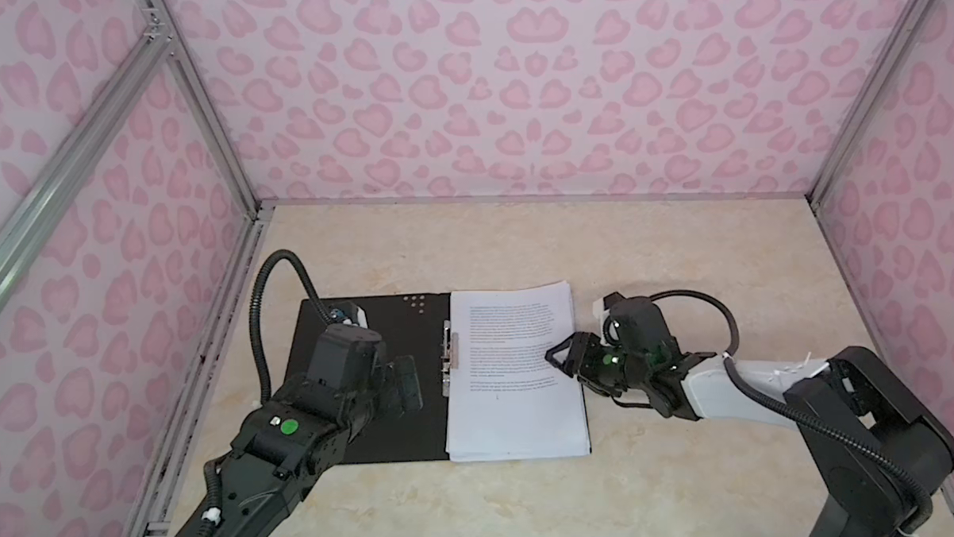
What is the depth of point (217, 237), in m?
1.16
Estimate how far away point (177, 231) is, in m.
1.03
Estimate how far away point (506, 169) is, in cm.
121.5
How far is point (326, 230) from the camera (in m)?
1.20
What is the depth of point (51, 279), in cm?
75.5
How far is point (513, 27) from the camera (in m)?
0.99
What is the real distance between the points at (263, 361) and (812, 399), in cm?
50.5
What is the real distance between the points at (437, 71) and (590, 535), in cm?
78.0
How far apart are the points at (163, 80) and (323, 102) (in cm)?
25.7
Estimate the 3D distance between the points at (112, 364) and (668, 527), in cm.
83.2
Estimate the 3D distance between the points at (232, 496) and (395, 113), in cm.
77.8
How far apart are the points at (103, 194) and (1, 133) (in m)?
0.18
